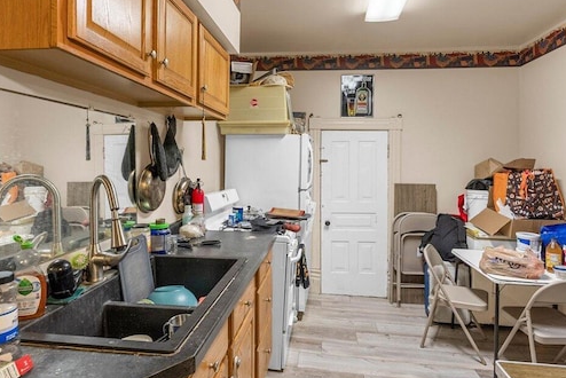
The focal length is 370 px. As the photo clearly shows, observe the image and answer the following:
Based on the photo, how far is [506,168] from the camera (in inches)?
139

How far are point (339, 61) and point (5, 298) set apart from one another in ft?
12.2

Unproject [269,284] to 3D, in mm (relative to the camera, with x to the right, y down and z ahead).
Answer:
(-83, 574, 2246)

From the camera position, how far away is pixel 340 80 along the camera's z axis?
13.1ft

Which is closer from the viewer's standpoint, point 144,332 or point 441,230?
point 144,332

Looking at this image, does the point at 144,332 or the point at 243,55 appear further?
the point at 243,55

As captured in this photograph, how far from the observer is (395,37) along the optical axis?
3511 millimetres

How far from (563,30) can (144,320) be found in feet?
12.6

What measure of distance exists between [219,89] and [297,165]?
1243 mm

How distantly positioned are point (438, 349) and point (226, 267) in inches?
79.0

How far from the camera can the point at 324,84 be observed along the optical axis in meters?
4.00

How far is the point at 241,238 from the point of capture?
223 cm

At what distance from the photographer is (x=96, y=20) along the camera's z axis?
0.95 m

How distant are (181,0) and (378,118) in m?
2.84

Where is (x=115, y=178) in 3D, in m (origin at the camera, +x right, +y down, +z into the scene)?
(-0.78, -0.05, 1.67)

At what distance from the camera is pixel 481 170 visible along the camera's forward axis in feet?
12.3

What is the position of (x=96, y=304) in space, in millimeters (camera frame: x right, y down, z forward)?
(-639, 393, 1254)

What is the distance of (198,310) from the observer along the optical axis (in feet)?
3.63

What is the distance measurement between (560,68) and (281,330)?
3.17 meters

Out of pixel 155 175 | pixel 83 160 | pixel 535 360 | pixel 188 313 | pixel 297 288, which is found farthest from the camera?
pixel 297 288

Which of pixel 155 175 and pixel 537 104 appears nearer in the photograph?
pixel 155 175

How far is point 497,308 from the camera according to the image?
8.10ft

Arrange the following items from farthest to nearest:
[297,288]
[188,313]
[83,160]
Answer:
[297,288] > [83,160] > [188,313]
